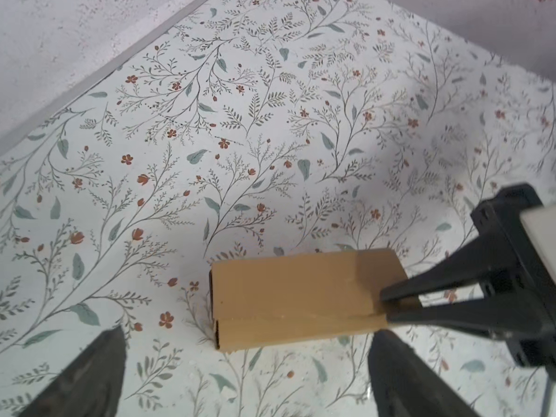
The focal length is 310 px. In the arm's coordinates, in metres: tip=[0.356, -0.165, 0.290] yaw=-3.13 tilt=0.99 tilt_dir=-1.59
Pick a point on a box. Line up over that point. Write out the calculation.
Box: pixel (283, 300)
Where the gripper would land: (236, 355)
Offset right in the picture ≈ 0.030 m
Offset up in the picture ≈ 0.031 m
Picture right, in the arm's axes = (cos(yaw), sin(yaw)) = (cos(-3.13), sin(-3.13)) = (-1.000, -0.012)
Picture up, in the arm's axes = (-sin(yaw), cos(yaw)) = (0.012, -1.000)
Move = offset right × picture right + offset up × picture up = 0.030 × (-1.000, -0.012) + 0.031 × (0.012, -1.000) = (-0.030, -0.031) m
Goal = tip + move = (0.356, -0.165) + (-0.030, -0.031) = (0.326, -0.196) m
Length of the move = √((-0.030)² + (-0.031)²) = 0.043 m
Already lined up (within 0.02 m)? 0.043 ≥ 0.02, so no
